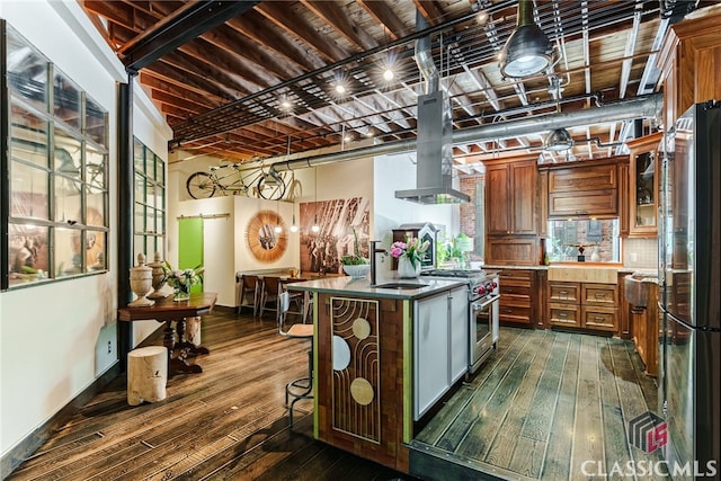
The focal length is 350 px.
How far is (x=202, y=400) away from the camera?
3168 mm

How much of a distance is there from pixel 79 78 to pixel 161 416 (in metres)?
2.97

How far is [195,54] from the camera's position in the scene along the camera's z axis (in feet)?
12.1

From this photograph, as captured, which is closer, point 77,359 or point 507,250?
point 77,359

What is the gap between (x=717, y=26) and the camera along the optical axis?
1918 mm

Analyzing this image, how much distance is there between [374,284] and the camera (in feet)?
9.31

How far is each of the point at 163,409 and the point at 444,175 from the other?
3450 millimetres

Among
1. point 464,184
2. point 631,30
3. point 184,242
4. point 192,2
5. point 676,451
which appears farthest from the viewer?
point 464,184

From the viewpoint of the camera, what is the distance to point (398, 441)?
7.41ft

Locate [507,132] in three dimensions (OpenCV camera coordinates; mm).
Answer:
(2020, -1486, 4820)

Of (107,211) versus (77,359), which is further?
(107,211)

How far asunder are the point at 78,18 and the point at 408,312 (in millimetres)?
3466

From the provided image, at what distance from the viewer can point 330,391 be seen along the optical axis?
2.53 metres

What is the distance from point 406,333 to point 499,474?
0.93 m

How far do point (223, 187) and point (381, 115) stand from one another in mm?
4370

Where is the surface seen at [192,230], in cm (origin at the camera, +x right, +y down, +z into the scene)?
(-372, -22, 774)

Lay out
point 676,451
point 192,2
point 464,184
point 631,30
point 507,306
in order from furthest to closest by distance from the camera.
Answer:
point 464,184, point 507,306, point 631,30, point 192,2, point 676,451

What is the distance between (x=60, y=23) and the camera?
2.74 meters

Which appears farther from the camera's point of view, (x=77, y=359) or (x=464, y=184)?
(x=464, y=184)

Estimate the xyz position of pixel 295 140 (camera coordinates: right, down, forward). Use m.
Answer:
(-1.31, -2.02, 7.08)

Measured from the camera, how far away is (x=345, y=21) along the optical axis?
3209mm

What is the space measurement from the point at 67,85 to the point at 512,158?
5.63m

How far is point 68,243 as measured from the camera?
2852mm
